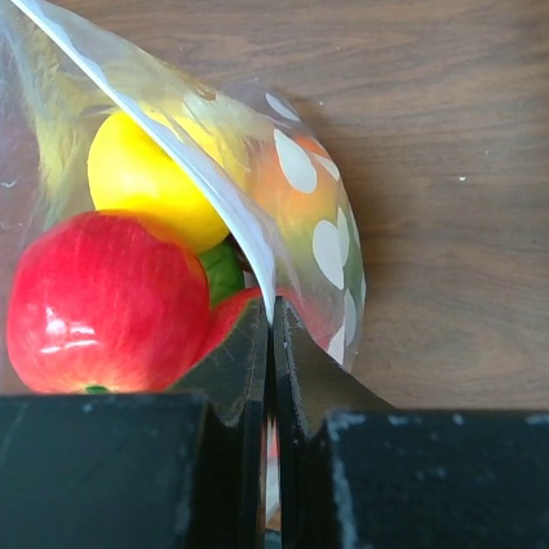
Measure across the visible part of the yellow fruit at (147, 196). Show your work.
Physical size ≈ 6.6 cm
Endpoints: (93, 142), (202, 251)
Size in the image = √((202 − 93)² + (251 − 142)²) = 154 px
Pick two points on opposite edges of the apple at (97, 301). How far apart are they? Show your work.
Physical size ≈ 7.5 cm
Endpoints: (9, 301), (208, 301)
Size in the image = 208 − 9 = 199 px
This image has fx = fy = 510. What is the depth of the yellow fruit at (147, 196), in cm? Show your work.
Depth = focal length × physical size / size in the image = 510 × 6.6 / 154 = 21.9 cm
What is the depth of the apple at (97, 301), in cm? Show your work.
Depth = focal length × physical size / size in the image = 510 × 7.5 / 199 = 19.2 cm
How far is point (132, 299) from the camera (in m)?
0.184
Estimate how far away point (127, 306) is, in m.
0.183
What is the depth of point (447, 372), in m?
0.340
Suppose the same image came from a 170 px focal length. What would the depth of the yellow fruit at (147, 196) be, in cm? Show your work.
Depth = focal length × physical size / size in the image = 170 × 6.6 / 154 = 7.3 cm
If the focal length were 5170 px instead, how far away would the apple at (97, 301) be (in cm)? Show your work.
Depth = focal length × physical size / size in the image = 5170 × 7.5 / 199 = 194.8 cm
